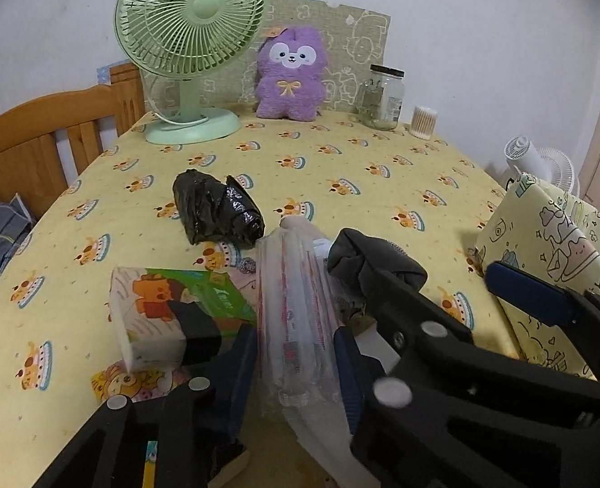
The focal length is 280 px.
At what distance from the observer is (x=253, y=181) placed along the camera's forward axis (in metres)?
0.301

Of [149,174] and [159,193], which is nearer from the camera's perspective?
[159,193]

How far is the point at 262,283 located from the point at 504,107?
920mm

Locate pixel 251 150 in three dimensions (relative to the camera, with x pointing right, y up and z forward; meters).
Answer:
(-0.067, 0.131, 0.370)

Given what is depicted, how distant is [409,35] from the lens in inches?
19.40

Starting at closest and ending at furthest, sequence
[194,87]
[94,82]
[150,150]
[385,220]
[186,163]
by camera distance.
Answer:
[385,220] < [186,163] < [150,150] < [194,87] < [94,82]

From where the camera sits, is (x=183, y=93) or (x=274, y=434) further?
(x=183, y=93)

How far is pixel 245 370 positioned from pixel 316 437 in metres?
0.049

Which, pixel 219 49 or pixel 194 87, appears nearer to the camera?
pixel 219 49

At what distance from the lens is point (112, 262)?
18.6cm

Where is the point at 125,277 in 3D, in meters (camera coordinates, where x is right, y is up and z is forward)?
(-0.082, -0.015, 0.112)

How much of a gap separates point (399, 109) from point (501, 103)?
0.434 m

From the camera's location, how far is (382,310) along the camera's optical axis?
9.1cm

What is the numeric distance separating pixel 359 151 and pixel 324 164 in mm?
95

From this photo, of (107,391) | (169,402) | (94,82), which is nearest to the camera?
(169,402)

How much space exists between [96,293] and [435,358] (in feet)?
0.682

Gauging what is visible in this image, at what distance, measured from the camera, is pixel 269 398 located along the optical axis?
102mm

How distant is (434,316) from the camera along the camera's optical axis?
0.075 m

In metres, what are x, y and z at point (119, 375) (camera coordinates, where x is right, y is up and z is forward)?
(-0.086, -0.061, 0.101)

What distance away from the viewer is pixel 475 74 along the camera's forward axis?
55.0 centimetres

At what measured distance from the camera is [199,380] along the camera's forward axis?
0.241 feet

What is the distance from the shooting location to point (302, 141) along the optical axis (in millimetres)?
414

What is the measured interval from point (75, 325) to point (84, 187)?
0.222m
